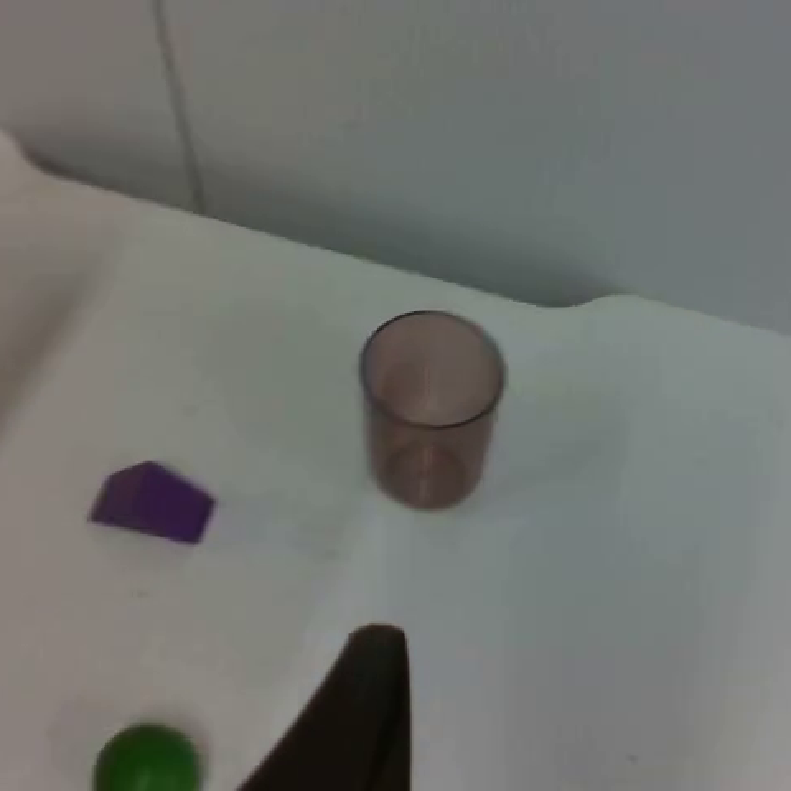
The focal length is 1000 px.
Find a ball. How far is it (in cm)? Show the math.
Pixel: (147, 762)
Edge pixels: (98, 757), (200, 757)
Size in the image = 200 - 98 = 102 px
Real size ≈ 4.2 cm
Depth = focal length * real size / size in the image = 1000 * 4.2 / 102 = 41.2 cm
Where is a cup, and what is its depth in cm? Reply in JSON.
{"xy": [432, 407], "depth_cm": 53.8}
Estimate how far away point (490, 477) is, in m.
0.56
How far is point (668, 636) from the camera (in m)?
0.51
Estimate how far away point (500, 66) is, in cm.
53.5
